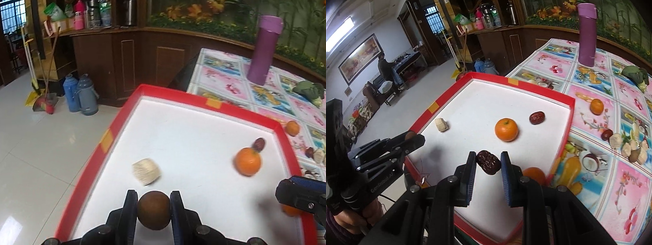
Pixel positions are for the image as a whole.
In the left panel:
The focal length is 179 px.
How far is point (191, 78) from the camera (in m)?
0.396
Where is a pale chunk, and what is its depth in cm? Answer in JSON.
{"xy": [146, 171], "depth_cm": 17.4}
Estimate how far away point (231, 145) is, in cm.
24.3
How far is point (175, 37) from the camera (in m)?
1.189
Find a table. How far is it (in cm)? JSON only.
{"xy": [265, 95], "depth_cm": 40.5}
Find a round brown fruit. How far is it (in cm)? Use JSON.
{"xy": [154, 209], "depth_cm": 10.5}
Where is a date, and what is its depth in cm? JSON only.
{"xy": [259, 144], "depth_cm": 23.1}
